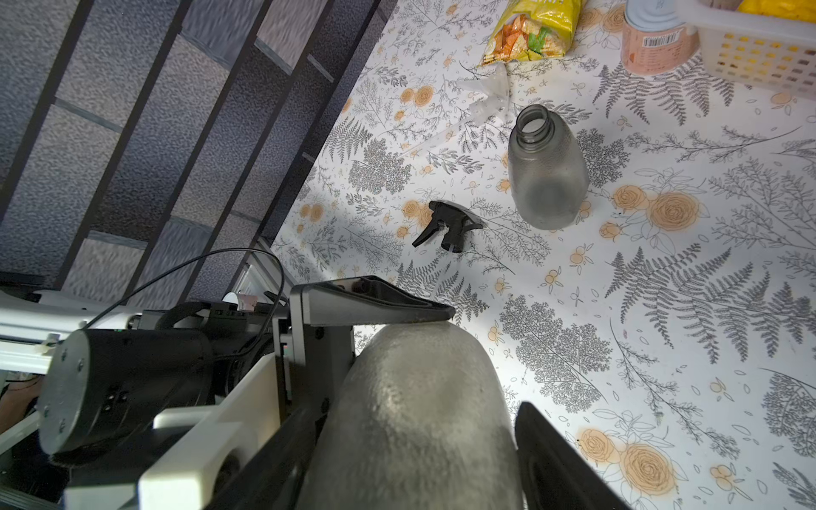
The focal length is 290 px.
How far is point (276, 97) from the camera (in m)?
0.590
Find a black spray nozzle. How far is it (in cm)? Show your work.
Pixel: (448, 220)
Edge pixels: (442, 248), (461, 205)
Apparent size = sqrt((461 - 442)^2 + (248 - 205)^2) = 47 px
Real size ≈ 6.7 cm
Depth = focal length * real size / apparent size = 290 * 6.7 / 47 = 41.3 cm
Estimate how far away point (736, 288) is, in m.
0.261
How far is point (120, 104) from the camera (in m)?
0.448
